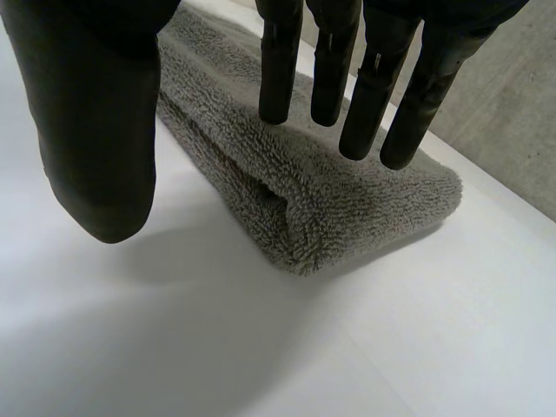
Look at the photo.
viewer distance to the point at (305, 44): 765 mm
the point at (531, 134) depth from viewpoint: 531 mm
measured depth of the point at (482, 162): 581 mm
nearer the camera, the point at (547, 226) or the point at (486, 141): the point at (547, 226)
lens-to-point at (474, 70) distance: 570 mm
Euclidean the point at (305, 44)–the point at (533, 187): 528 mm
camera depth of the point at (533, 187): 537 mm
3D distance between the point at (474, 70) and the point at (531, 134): 138 mm
